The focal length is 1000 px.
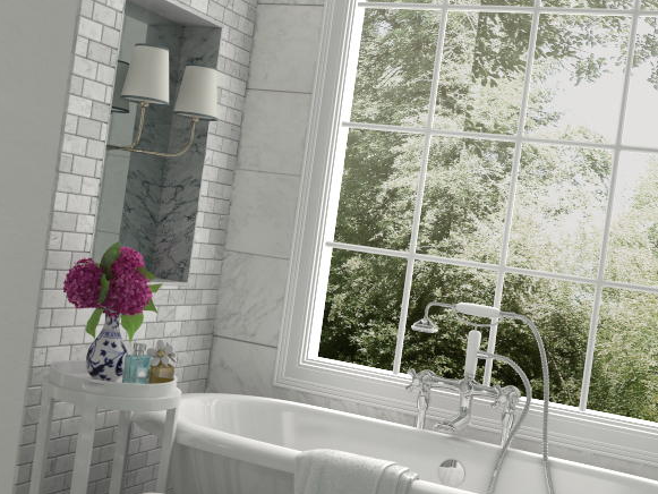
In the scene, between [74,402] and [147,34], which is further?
[147,34]

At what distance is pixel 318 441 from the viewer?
155 inches

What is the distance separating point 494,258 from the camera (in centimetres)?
919

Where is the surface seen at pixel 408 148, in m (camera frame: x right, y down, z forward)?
(0.75, -0.93, 9.56)

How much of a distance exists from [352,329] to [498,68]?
9.23 feet

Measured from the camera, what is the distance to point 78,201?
349 centimetres

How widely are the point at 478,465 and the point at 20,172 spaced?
1942 millimetres

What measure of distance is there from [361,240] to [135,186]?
570 cm

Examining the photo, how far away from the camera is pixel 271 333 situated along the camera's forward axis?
438cm

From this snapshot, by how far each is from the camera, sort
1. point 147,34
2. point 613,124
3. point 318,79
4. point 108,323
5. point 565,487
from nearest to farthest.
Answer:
1. point 108,323
2. point 565,487
3. point 147,34
4. point 318,79
5. point 613,124

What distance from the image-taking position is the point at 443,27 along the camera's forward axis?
4.15 meters

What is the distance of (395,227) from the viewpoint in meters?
9.58

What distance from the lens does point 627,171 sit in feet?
28.7

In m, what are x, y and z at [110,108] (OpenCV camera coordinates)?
(-0.79, -0.50, 3.59)

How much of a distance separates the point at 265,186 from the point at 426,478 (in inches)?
57.3

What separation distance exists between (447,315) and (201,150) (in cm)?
547

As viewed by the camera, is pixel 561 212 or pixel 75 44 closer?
pixel 75 44

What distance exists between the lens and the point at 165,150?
4.29m

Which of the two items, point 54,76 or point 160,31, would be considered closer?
point 54,76

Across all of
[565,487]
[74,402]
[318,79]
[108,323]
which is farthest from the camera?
[318,79]

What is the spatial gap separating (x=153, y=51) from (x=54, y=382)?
1273 millimetres

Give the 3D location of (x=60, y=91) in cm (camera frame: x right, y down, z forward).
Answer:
(-91, -53, 339)

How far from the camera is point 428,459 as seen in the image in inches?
148
